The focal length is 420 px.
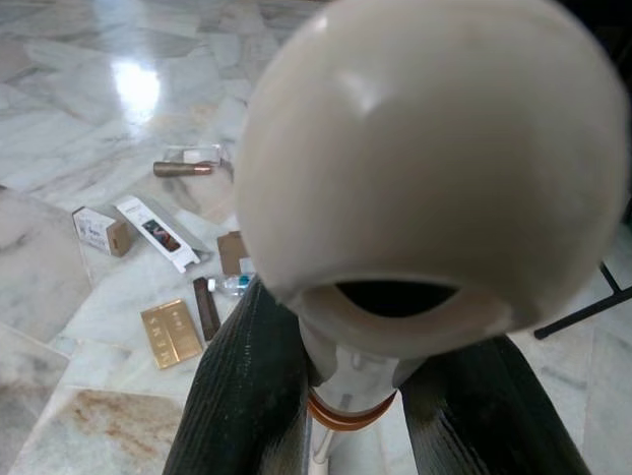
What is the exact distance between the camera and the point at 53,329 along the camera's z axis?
2.688 ft

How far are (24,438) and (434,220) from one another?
88.2 cm

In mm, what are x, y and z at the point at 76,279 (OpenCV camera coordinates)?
(-519, 90, 897)

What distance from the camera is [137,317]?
2.778ft

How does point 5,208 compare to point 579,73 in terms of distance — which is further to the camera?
point 5,208

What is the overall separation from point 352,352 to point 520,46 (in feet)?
0.15

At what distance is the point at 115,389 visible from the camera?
75.2cm

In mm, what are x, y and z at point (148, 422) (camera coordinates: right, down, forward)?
(-291, 323, 718)

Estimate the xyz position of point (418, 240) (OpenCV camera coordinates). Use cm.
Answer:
(1.2, 0.0, 4.9)

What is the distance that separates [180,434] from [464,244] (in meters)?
0.04

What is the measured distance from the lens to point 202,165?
46.14 inches

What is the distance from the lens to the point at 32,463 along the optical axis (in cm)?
66.9

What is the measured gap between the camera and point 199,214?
1.06 meters

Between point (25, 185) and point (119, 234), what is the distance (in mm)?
365

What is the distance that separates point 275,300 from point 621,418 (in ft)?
3.25

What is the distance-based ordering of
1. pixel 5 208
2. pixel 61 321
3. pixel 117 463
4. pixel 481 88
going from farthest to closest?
pixel 5 208, pixel 61 321, pixel 117 463, pixel 481 88

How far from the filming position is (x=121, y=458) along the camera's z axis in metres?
0.68

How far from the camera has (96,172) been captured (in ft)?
3.71

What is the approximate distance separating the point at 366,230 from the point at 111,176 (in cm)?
122.4

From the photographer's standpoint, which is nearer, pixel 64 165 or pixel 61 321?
pixel 61 321

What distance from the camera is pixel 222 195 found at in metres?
1.11

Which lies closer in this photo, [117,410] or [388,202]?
[388,202]

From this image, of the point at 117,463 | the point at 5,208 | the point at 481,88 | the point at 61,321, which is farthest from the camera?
the point at 5,208
